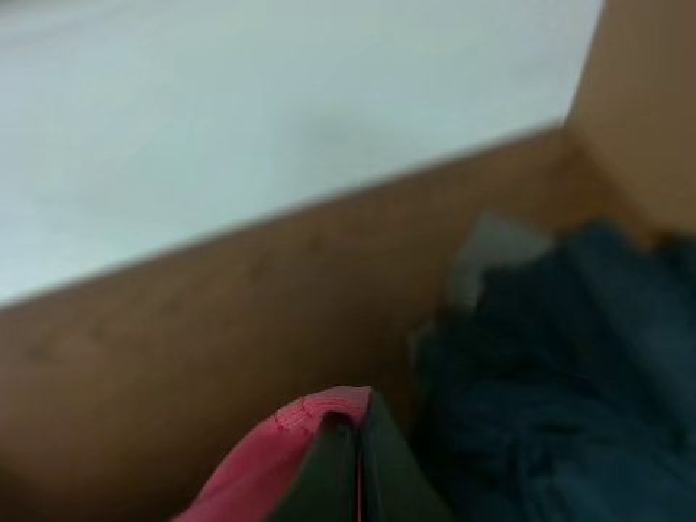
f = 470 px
**Question:** closest to cam between the spot at pixel (659,264) and the spot at pixel (683,374)?
**Answer:** The spot at pixel (683,374)

**Question:** I'm trying to figure out if the spot at pixel (338,228) or the spot at pixel (509,405) is closer to the camera. Which?
**Answer:** The spot at pixel (509,405)

**Question:** How far is the spot at pixel (70,206) from where the picture was taken? Answer in centimetres.
**Answer:** Around 60.8cm

**Question:** the spot at pixel (508,34) or the spot at pixel (531,119) nearer to camera
**Answer:** The spot at pixel (508,34)

**Question:** Can you measure the spot at pixel (338,228) to the spot at pixel (531,119)? Answer in centimetres.
**Answer:** Around 35.2cm

